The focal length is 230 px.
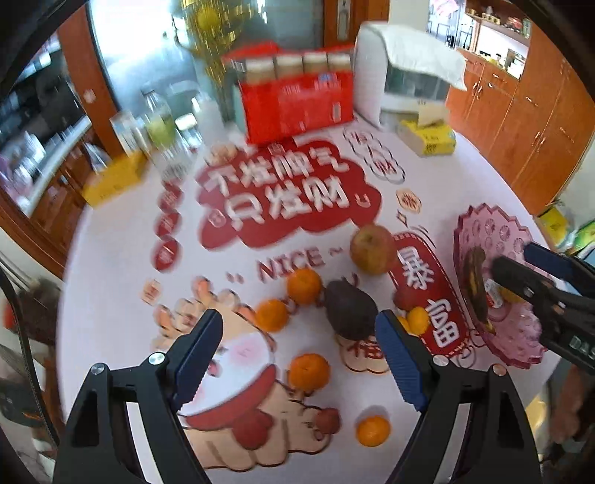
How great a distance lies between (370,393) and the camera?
0.751 ft

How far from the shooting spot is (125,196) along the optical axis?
1.391 ft

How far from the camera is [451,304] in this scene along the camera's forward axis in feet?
0.918

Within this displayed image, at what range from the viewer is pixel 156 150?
414mm

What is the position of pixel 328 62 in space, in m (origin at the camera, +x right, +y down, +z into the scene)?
(0.072, -0.429, 0.381)

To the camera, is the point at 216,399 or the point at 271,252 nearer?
the point at 216,399

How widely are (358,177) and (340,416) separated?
397mm

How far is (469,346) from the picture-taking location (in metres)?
0.243

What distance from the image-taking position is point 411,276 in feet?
1.003

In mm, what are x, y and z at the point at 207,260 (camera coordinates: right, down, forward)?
(-135, 11, 329)

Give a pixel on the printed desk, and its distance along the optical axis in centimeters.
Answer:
(112, 305), 28.8 centimeters

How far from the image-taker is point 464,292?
240 millimetres

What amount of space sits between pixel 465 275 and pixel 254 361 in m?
0.298

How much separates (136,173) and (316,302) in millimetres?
495

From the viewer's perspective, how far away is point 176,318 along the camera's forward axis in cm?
28.2

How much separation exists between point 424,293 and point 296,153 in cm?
36.4

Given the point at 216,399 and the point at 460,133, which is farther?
the point at 460,133

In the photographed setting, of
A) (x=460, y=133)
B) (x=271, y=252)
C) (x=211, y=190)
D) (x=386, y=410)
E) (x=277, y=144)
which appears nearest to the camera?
(x=386, y=410)
